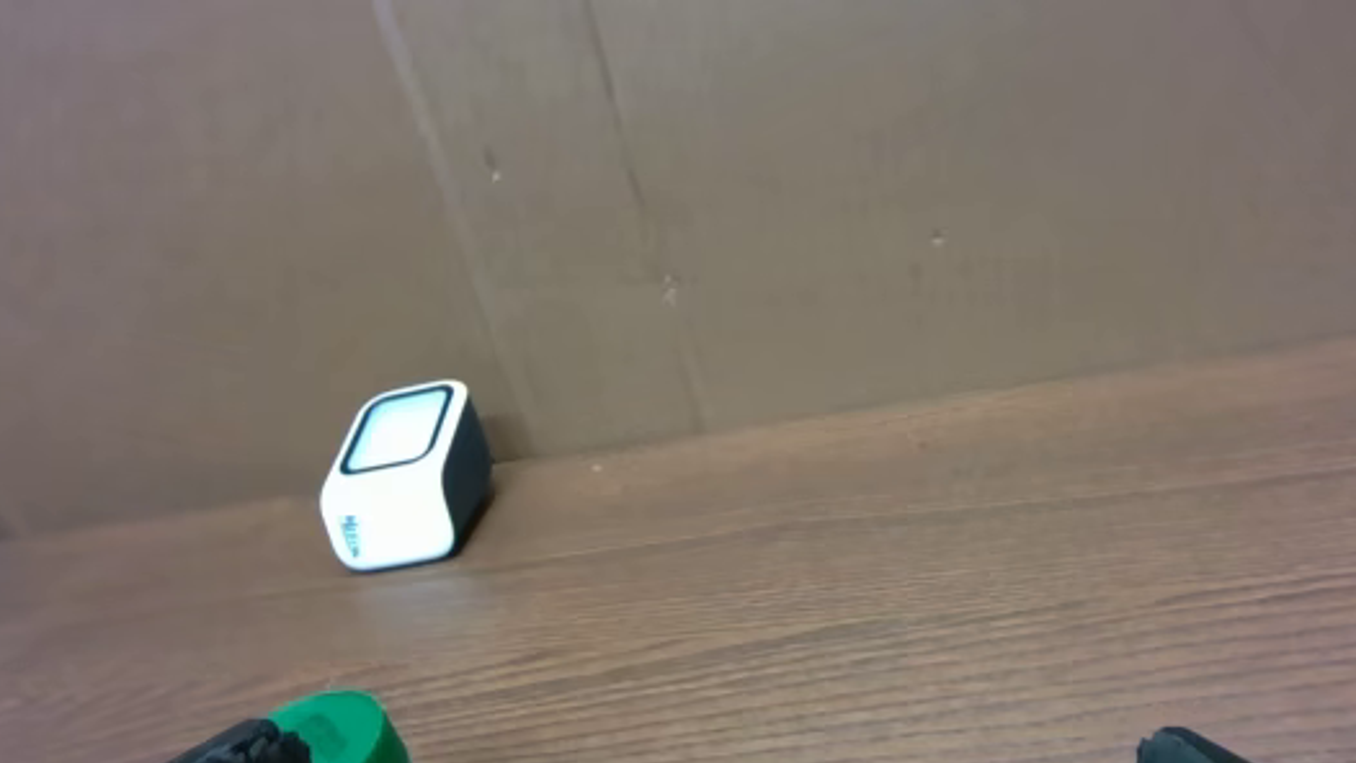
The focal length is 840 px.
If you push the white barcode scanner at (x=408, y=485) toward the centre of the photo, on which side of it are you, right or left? Left.
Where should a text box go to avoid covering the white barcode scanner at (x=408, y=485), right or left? Right.
